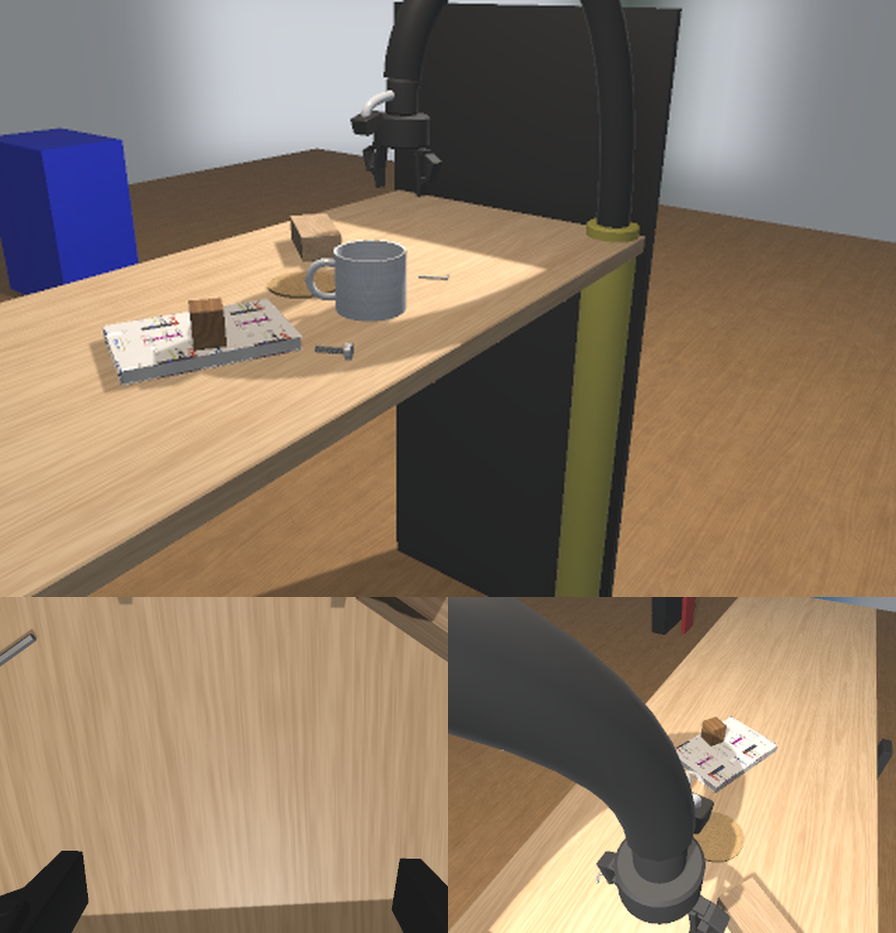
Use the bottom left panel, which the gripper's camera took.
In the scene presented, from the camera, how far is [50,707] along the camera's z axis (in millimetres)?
202

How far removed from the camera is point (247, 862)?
0.723ft

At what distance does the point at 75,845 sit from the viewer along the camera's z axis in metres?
0.22

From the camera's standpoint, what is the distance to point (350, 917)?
8.92 inches

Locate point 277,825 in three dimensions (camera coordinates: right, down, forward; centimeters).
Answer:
(2.8, 3.1, 21.3)

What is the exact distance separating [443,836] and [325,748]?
0.08m

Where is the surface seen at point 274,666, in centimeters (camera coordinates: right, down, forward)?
(2.4, -4.6, 19.1)

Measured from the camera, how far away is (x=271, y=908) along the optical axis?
22.8 cm

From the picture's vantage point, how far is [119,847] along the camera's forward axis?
0.22 metres

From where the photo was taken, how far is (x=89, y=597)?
18.7 centimetres

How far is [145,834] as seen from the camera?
21.9cm

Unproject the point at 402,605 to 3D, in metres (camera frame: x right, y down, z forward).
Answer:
(0.065, -0.058, 0.149)

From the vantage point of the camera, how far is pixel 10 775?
0.700 ft
